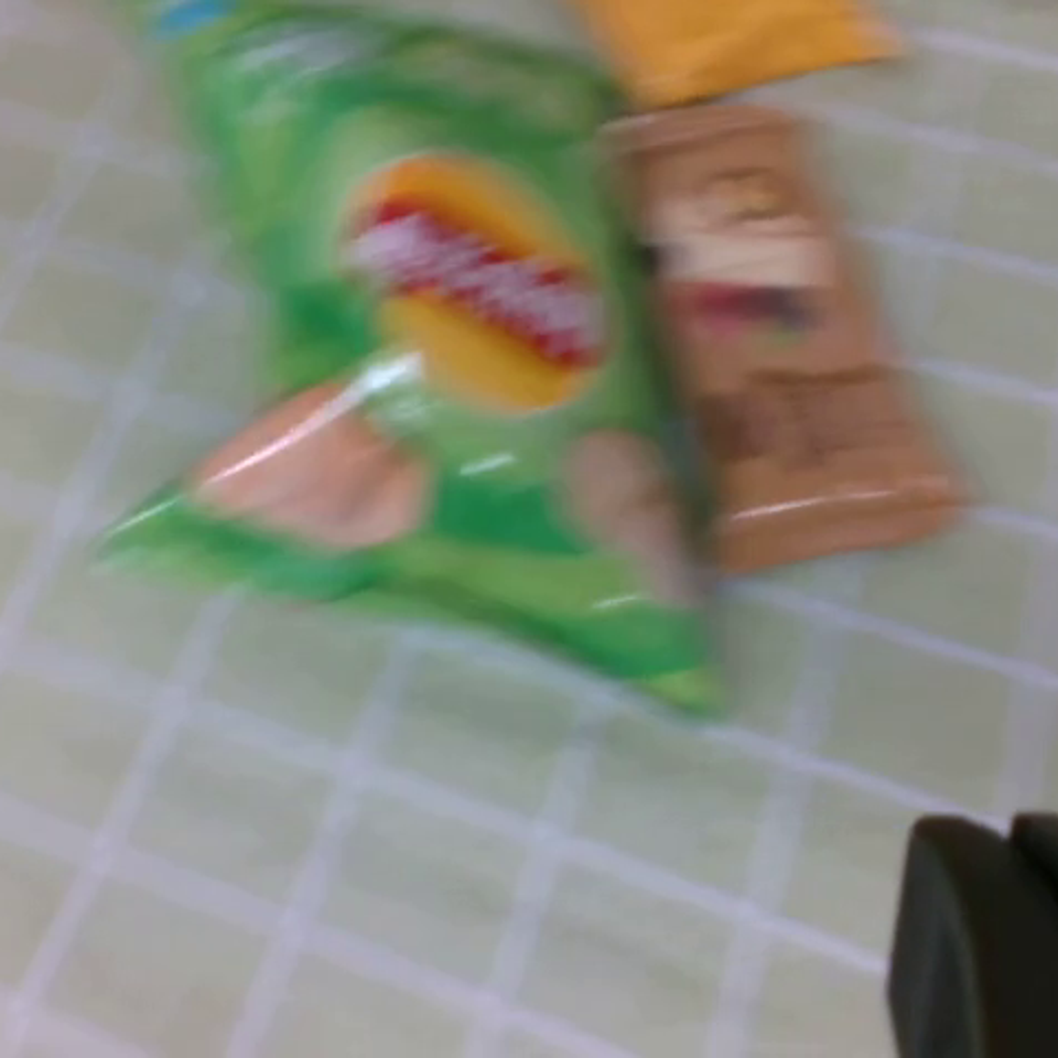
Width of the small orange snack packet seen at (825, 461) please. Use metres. 0.055 m
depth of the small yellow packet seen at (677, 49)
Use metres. 0.383 m
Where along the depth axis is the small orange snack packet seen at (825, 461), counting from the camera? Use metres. 0.327 m
